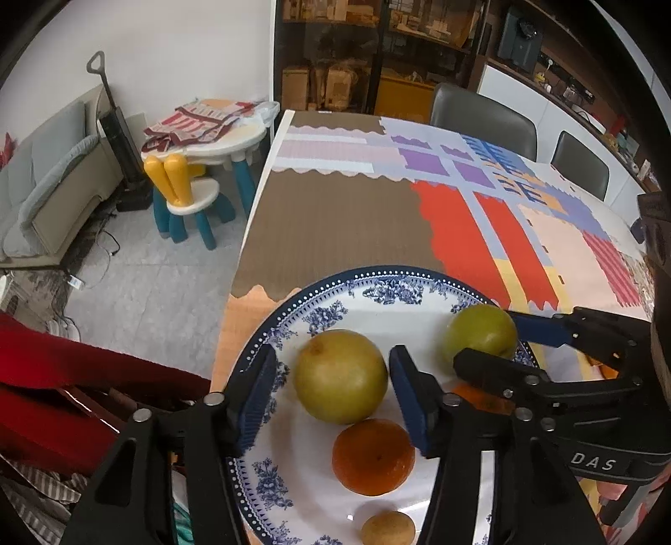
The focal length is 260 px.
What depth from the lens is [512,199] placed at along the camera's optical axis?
0.305 m

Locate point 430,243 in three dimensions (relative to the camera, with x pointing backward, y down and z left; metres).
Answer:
(-0.223, -0.038, -0.090)

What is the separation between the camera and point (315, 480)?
107 millimetres

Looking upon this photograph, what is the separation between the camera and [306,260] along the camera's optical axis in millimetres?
198

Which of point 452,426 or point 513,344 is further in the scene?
point 513,344

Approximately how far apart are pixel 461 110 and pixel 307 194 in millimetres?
498

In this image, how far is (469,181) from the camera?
31.1 centimetres

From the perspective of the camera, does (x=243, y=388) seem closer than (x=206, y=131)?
Yes

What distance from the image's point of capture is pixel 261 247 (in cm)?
20.1

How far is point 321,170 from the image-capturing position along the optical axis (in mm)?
278

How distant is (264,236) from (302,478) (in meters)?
0.180

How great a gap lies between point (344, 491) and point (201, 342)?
91.7 centimetres

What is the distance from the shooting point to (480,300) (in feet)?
0.574

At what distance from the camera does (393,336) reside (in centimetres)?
16.1

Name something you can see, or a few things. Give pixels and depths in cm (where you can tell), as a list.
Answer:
- small brown fruit (387, 529)
- blue-patterned plate (268, 331): 14.5 cm
- worktop (336, 218): 23.0 cm
- yellow-green fruit (339, 375): 10.2 cm

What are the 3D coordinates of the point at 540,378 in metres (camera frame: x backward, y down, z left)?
(-0.079, 0.040, -0.090)

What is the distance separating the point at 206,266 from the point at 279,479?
111.8cm

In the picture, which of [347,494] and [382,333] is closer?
[347,494]
